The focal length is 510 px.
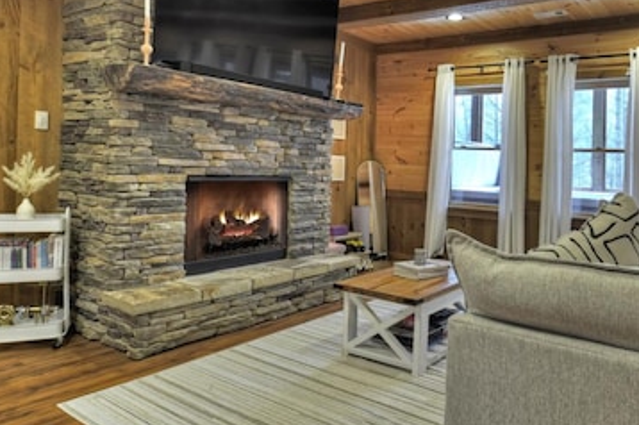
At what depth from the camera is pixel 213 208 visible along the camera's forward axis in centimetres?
415

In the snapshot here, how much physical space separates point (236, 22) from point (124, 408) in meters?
2.42

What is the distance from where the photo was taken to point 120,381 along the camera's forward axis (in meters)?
2.97

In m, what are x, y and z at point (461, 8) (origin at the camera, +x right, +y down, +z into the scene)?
(1.16, -1.68, 3.88)

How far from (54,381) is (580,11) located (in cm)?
481

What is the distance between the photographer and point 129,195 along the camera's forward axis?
3.41m

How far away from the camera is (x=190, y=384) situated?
2866mm

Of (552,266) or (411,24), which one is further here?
(411,24)

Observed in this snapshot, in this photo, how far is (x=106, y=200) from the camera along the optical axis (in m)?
3.44

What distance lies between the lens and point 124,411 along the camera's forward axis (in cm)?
263

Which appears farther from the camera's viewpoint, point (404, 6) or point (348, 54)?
point (348, 54)

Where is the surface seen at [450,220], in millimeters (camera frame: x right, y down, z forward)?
(1514, 89, 5653)

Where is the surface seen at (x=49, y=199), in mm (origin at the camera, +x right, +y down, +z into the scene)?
(-1727, -119, 3778)

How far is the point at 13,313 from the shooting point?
358cm

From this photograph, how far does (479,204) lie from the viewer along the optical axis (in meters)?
5.51

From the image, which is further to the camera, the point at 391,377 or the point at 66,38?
the point at 66,38

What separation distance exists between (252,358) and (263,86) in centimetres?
189

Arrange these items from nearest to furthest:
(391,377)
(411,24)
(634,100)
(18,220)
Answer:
(391,377) < (18,220) < (634,100) < (411,24)

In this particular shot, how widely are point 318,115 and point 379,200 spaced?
73.2 inches

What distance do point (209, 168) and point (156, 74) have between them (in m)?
0.86

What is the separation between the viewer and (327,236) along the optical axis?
4.85m

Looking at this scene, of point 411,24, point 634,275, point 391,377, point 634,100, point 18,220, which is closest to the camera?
point 634,275

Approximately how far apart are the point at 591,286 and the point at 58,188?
3.49 m
